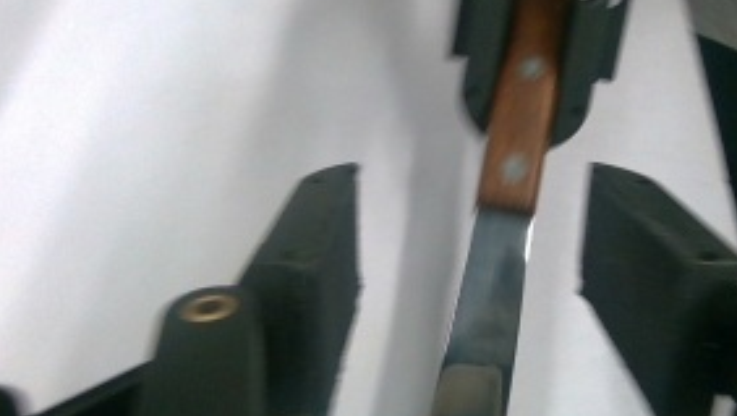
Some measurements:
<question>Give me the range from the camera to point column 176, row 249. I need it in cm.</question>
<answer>16.7 cm</answer>
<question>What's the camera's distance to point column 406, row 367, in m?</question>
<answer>0.152 m</answer>
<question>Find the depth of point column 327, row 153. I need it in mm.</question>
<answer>180 mm</answer>
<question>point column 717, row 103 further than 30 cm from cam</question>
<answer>no</answer>
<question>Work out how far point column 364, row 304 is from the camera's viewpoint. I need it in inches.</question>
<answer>6.3 in</answer>
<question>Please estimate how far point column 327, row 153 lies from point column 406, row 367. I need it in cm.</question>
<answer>7.0 cm</answer>
